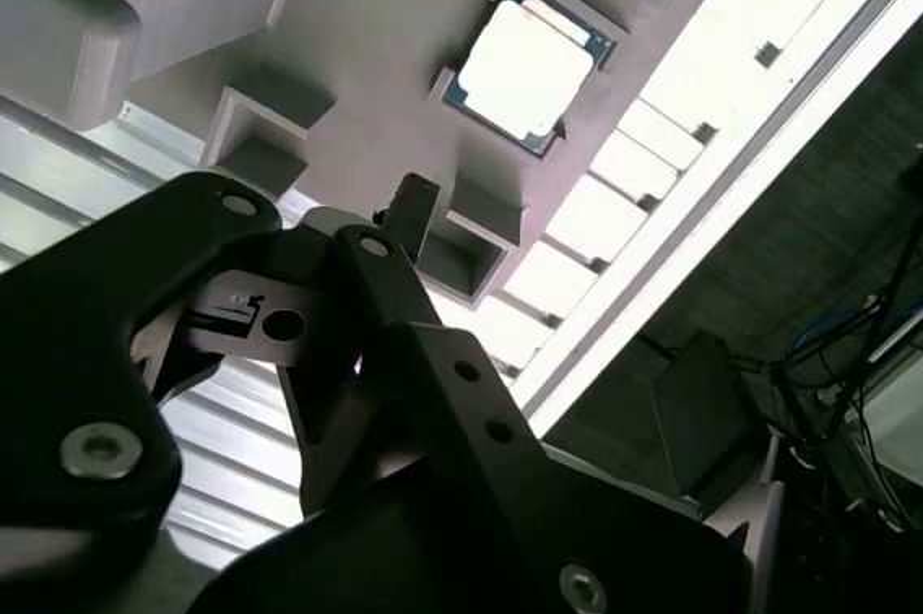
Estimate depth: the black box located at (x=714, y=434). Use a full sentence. The distance between the lens and the black box located at (x=714, y=434) is 13.4 centimeters.
